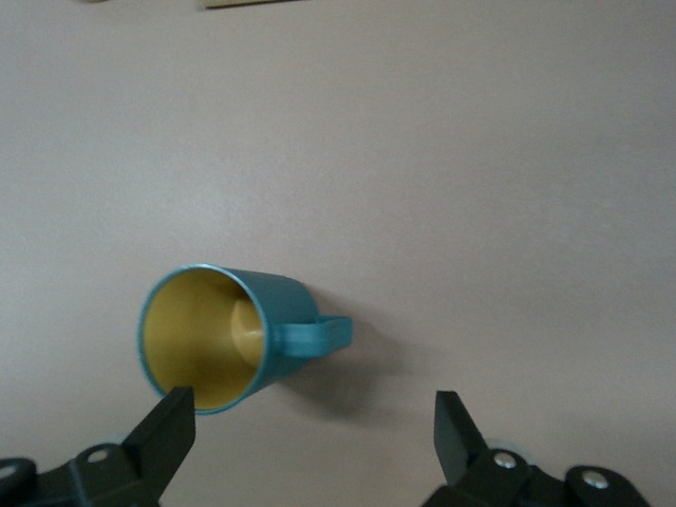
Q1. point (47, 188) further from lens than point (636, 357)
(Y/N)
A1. Y

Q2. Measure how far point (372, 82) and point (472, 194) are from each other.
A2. 11.4cm

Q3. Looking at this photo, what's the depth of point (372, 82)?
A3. 30.6cm

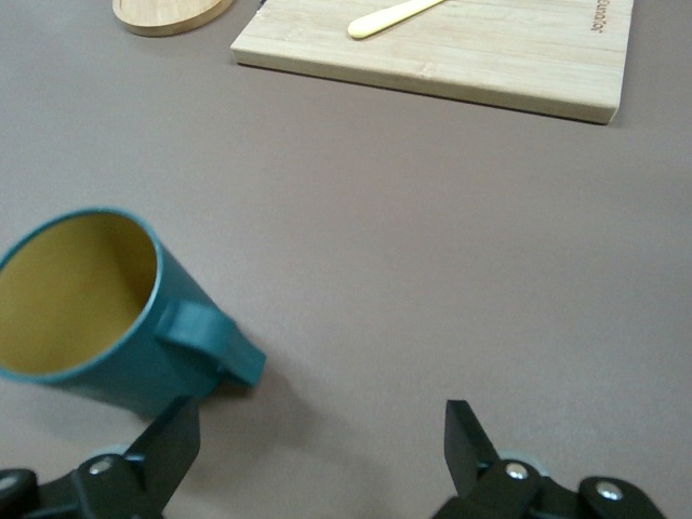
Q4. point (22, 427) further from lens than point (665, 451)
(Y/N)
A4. Y

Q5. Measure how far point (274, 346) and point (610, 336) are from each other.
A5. 19.4cm

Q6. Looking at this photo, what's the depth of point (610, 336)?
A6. 23.5cm

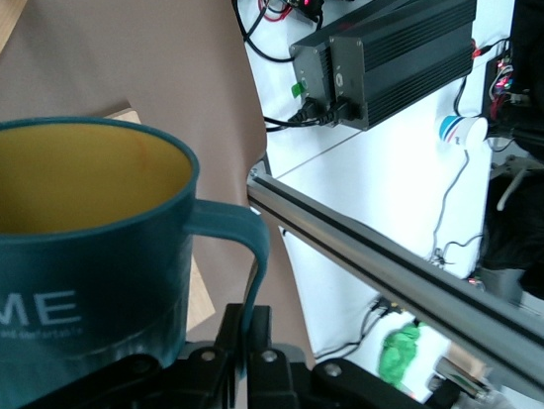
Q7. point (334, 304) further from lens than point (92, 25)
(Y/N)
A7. Y

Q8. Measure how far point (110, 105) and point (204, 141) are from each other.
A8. 11.8cm

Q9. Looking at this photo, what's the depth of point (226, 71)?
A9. 47.1cm

